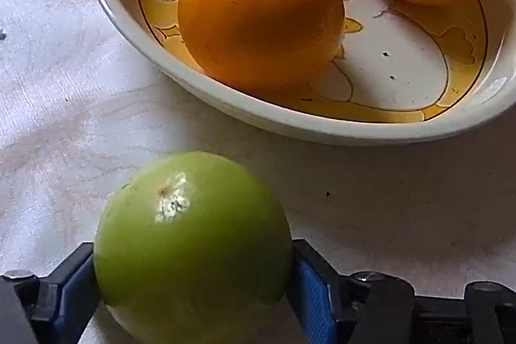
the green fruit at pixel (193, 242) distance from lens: 11.4 centimetres.
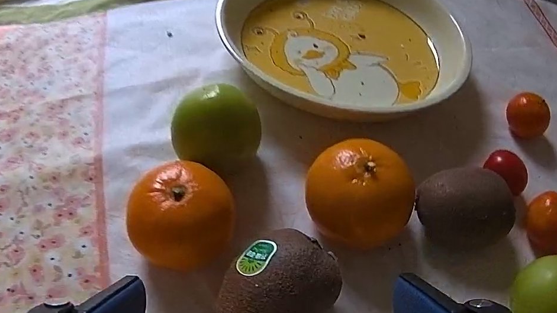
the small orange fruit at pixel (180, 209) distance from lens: 20.9 centimetres.
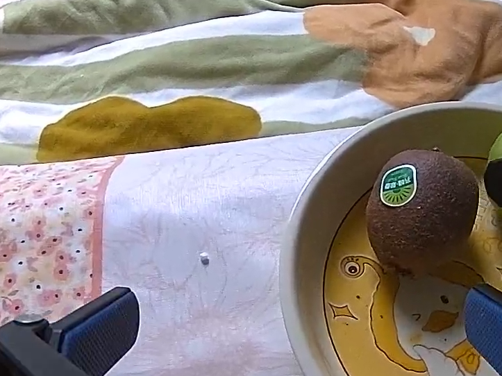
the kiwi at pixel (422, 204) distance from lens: 21.9 centimetres.
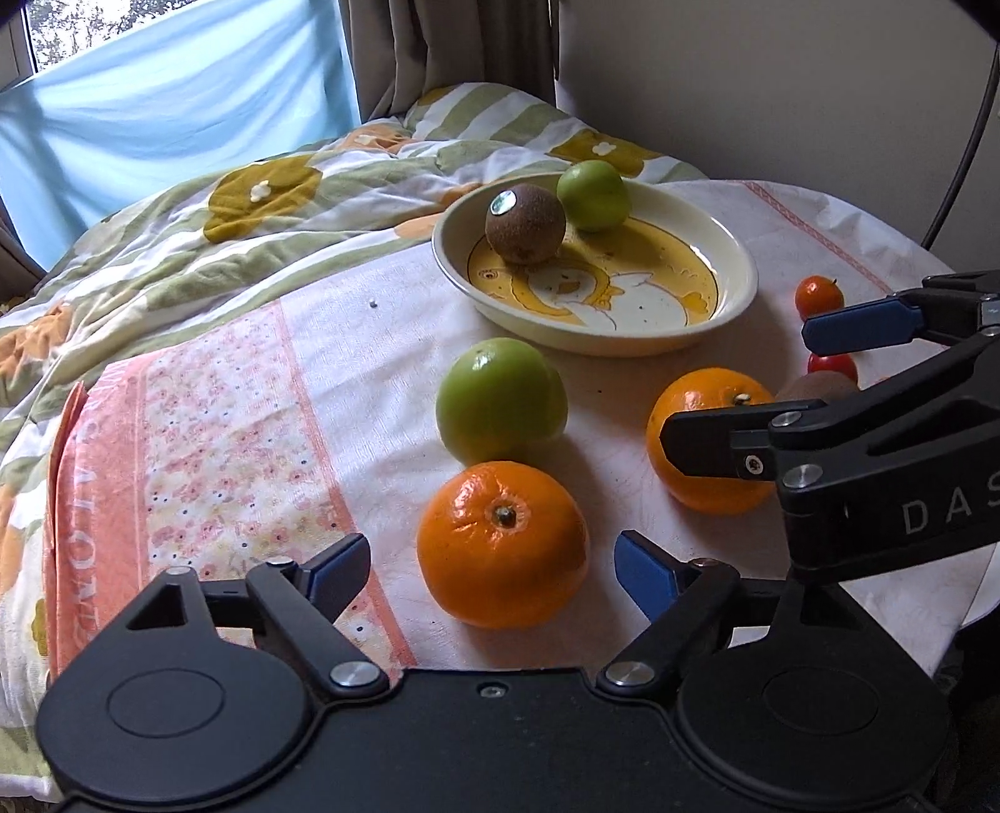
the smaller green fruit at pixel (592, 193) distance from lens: 27.5 centimetres.
